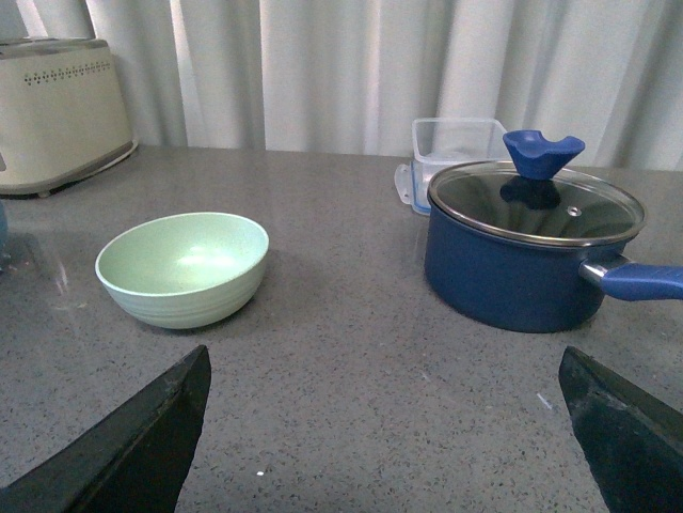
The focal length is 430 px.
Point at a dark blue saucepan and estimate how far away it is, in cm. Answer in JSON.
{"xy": [525, 245], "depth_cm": 30.2}
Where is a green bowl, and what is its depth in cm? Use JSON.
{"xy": [181, 271], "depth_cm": 40.3}
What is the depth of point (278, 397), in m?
0.291
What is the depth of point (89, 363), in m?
0.316
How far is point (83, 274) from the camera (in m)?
0.423
